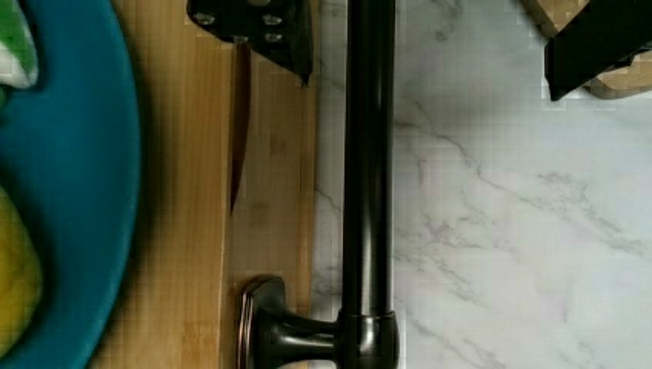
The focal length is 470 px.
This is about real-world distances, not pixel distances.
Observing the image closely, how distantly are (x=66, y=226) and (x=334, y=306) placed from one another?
16.4 cm

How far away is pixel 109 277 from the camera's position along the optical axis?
15.4 centimetres

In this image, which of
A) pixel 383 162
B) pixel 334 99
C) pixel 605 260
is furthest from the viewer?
pixel 334 99

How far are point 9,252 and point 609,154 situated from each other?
0.935ft

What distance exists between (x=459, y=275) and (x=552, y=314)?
2.12 inches

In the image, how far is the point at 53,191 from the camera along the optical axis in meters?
0.180

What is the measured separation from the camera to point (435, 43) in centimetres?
29.1

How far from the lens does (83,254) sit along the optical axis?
16.9cm

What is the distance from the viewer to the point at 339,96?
0.992 ft

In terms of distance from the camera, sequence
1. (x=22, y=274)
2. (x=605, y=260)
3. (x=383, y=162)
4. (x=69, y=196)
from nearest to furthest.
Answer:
(x=22, y=274)
(x=69, y=196)
(x=383, y=162)
(x=605, y=260)

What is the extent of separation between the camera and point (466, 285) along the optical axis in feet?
0.912

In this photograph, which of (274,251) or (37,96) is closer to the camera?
(37,96)

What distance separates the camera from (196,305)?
6.73 inches

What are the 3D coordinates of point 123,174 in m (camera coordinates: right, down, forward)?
(-0.070, -0.002, 0.159)

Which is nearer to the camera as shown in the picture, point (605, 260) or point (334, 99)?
point (605, 260)

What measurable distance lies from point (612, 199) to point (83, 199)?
0.262 m

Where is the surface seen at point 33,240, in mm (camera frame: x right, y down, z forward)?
(-113, 23, 179)

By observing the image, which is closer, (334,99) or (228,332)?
(228,332)

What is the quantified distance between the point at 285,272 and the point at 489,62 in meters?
0.171

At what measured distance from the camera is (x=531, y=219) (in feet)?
0.895

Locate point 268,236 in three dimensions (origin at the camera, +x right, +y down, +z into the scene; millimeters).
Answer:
(-31, 27, 226)

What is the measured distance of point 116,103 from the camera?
0.163 meters

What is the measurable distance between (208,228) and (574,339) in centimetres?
21.2
